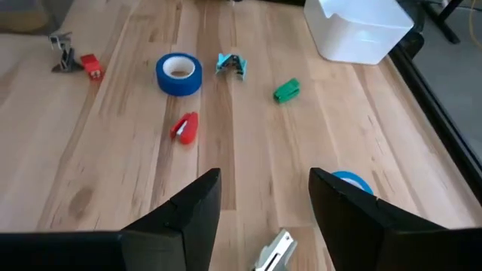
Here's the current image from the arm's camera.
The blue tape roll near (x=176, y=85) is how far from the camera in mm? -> About 318 mm.
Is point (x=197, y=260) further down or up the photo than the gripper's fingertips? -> Down.
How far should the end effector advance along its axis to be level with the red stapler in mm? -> About 175 mm.
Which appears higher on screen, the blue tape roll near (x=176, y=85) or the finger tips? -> The blue tape roll near (x=176, y=85).
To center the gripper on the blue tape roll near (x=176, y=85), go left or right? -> Left.
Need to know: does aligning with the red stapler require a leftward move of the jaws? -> Yes.
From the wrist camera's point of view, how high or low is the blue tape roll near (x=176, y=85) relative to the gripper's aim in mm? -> Up 5 mm.
